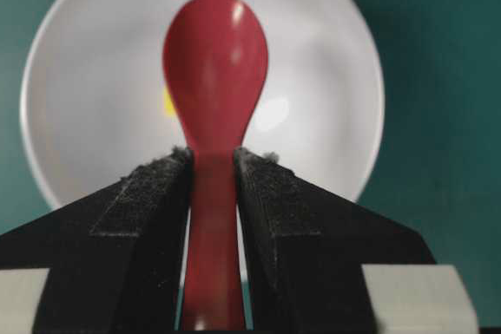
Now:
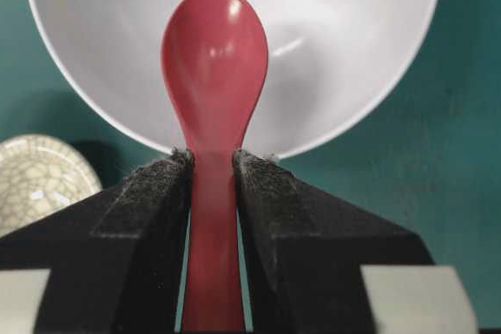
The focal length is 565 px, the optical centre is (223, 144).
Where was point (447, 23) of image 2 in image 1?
[420, 126]
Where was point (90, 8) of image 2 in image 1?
[88, 161]
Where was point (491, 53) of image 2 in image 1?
[469, 146]
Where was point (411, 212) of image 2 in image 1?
hidden
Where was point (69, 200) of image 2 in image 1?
out of view
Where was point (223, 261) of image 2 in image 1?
moved
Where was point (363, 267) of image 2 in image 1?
on the gripper
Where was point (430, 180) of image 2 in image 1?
hidden
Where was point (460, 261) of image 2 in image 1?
out of view
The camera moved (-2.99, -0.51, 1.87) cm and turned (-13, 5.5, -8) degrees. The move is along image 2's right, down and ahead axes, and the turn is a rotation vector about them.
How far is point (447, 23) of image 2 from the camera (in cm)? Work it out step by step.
Match in image 1: (420, 126)
Lens distortion: small
Without the rotation = (420, 126) rotated by (13, -5.5, 8) degrees = (375, 22)
Parallax in x = 375 - 447 = -72 px
Pixels from centre = 375 - 223 = 152 px
Depth = (focal length * move right - pixels from centre * move ahead) / parallax = (565 * (-2.99) - 152 * 1.87) / (-72) = (-1689.35 - 284.24) / (-72) = -1973.59 / (-72) = 27.4 cm
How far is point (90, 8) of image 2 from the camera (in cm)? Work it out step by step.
Match in image 1: (88, 161)
Lens distortion: small
Without the rotation = (88, 161) rotated by (13, -5.5, 8) degrees = (33, 6)
Parallax in x = 33 - 90 = -57 px
Pixels from centre = 33 - 223 = -190 px
Depth = (focal length * move right - pixels from centre * move ahead) / parallax = (565 * (-2.99) - (-190) * 1.87) / (-57) = (-1689.35 - (-355.3)) / (-57) = -1334.05 / (-57) = 23.4 cm
